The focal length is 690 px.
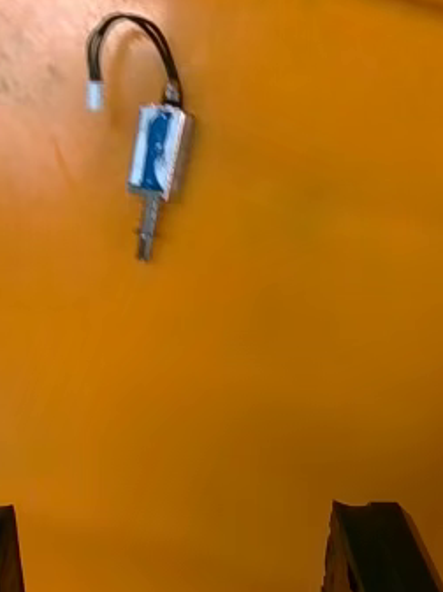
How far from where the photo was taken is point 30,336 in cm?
24.8

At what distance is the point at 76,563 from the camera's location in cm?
26.7

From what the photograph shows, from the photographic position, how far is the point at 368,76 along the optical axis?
0.236 m

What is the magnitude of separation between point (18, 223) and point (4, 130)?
33mm

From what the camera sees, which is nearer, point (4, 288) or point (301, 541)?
point (4, 288)

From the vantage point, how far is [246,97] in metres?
0.235

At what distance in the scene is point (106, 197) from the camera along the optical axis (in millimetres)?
239

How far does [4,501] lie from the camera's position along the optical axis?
261 millimetres

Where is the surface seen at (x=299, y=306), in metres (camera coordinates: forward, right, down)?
(0.252, 0.028, 0.003)

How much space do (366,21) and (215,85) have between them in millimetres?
57

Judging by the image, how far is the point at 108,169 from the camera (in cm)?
23.7

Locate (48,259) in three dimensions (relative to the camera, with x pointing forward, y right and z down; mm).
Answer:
(243, -61, -13)

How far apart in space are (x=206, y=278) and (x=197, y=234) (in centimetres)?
1.6

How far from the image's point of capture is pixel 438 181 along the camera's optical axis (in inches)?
9.65

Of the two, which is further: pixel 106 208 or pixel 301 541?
pixel 301 541

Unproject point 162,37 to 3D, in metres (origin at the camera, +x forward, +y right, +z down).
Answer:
(0.225, -0.020, -0.088)

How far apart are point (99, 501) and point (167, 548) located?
3.1 centimetres

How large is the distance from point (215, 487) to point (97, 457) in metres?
0.044

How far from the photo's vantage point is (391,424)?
0.263 metres

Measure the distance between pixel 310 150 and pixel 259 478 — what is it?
4.75 inches
